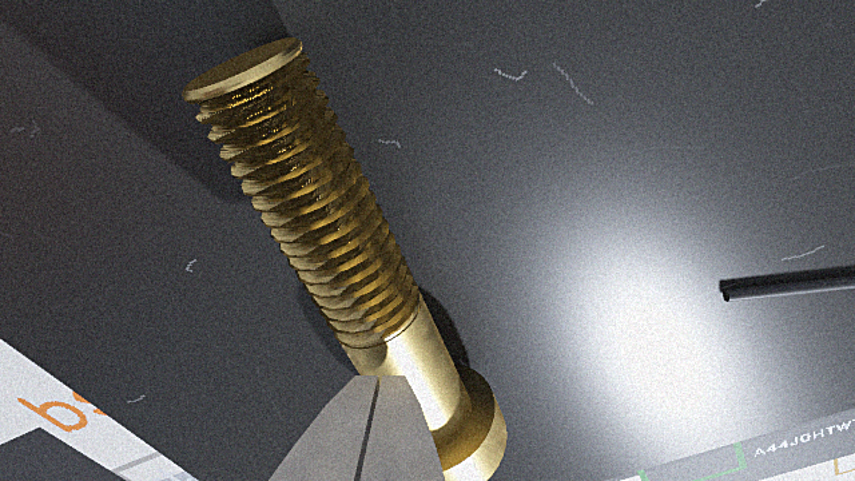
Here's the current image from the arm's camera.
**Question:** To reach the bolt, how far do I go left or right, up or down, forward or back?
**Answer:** Left by 5 millimetres, up by 36 millimetres, back by 6 millimetres

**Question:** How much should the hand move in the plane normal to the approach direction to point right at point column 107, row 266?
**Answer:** Left by 64 millimetres, up by 23 millimetres

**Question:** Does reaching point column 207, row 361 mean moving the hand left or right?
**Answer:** Left

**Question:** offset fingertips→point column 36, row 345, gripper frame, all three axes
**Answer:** Left by 89 millimetres, up by 0 millimetres, forward by 27 millimetres

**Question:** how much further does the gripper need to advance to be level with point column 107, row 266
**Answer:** 20 millimetres

